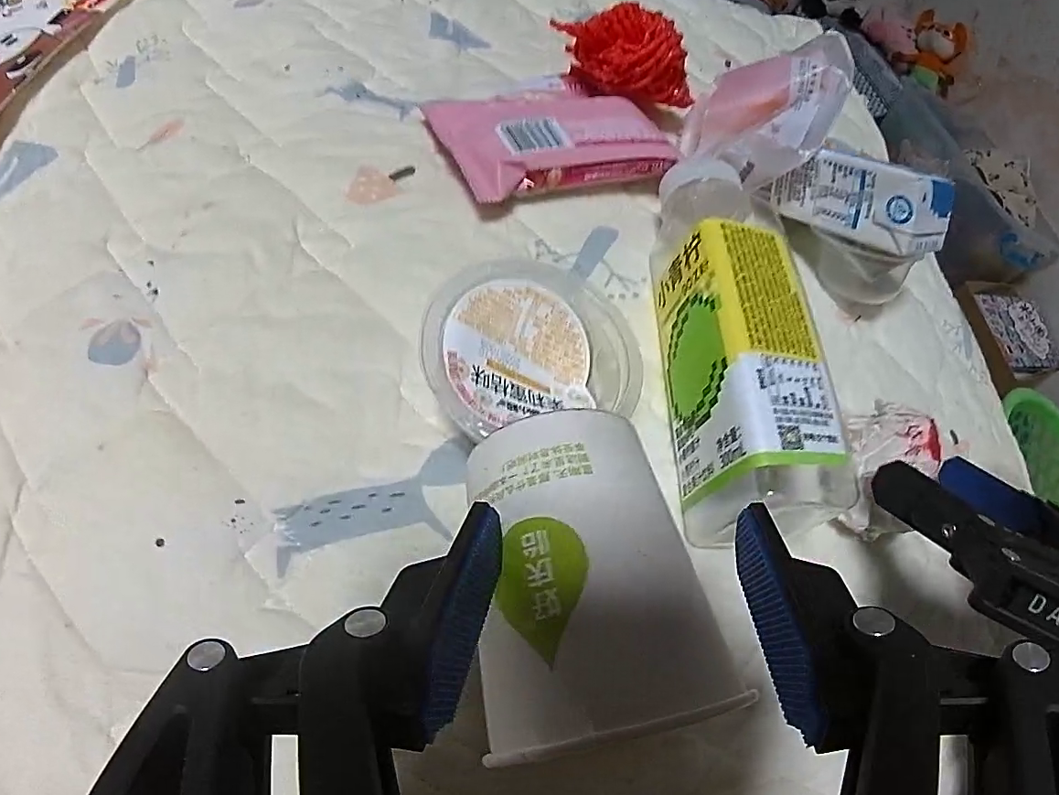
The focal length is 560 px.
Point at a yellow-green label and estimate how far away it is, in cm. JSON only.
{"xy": [737, 357], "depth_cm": 17.4}
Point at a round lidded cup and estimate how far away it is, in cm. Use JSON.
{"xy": [527, 348], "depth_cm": 17.9}
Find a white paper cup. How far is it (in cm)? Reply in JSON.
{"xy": [600, 576], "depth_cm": 11.6}
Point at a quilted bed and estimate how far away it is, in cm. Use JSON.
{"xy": [161, 302], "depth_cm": 15.6}
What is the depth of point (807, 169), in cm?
26.6
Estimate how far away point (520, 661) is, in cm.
11.0
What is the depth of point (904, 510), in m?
0.177
